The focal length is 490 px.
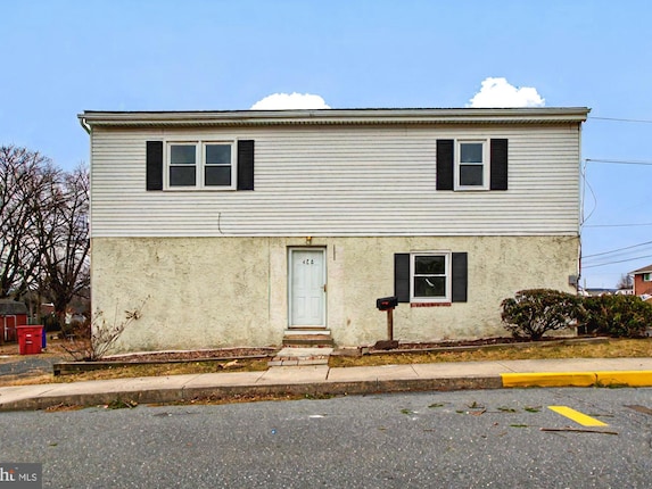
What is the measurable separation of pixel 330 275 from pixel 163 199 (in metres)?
4.20

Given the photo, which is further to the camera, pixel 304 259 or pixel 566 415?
pixel 304 259

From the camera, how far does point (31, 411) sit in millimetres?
6697

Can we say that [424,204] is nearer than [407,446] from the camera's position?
No

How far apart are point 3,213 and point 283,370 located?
3545cm

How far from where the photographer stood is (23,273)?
36.2 metres

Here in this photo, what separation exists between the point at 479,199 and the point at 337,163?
331 cm

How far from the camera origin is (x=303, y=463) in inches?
158

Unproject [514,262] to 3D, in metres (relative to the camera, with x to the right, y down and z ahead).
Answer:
(4.21, 0.39, 10.86)

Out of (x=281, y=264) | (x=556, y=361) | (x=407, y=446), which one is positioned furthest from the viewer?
(x=281, y=264)

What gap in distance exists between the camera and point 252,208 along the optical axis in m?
11.1

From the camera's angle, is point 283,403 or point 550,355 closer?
point 283,403

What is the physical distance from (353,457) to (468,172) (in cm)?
833

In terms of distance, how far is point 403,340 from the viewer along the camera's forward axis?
1076 centimetres

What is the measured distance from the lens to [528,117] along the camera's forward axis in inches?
427

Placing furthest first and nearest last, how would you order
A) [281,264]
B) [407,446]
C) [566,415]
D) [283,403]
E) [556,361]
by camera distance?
[281,264] → [556,361] → [283,403] → [566,415] → [407,446]

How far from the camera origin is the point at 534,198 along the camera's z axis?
1093 cm

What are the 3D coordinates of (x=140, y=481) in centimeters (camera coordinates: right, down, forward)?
(-143, 183, 377)

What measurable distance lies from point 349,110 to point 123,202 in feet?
18.3

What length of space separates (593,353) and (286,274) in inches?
245

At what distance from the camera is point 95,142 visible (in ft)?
36.9

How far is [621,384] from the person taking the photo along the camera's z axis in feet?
22.4

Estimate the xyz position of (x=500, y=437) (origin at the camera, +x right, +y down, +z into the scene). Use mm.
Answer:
(1610, 1783, 4506)
